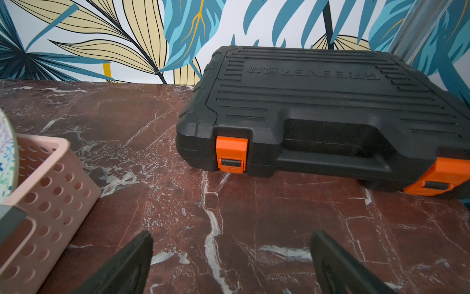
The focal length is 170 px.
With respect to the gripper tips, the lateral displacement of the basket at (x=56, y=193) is 0.165 metres left.
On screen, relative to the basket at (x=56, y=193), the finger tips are lower.
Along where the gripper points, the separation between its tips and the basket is 0.055 metres.
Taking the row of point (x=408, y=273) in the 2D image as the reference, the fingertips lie above it.
